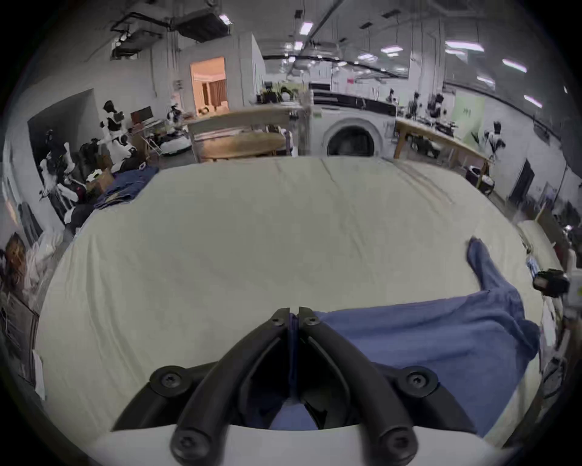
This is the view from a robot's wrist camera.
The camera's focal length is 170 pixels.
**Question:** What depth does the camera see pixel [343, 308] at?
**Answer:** The depth is 8.6 inches.

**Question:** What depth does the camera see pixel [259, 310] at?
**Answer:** The depth is 8.6 inches.

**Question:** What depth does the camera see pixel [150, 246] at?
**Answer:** The depth is 11.5 inches.

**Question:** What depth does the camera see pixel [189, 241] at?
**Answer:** The depth is 12.1 inches.

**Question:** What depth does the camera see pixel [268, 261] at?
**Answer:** The depth is 11.0 inches.

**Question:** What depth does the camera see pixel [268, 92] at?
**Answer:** The depth is 68.5 inches.

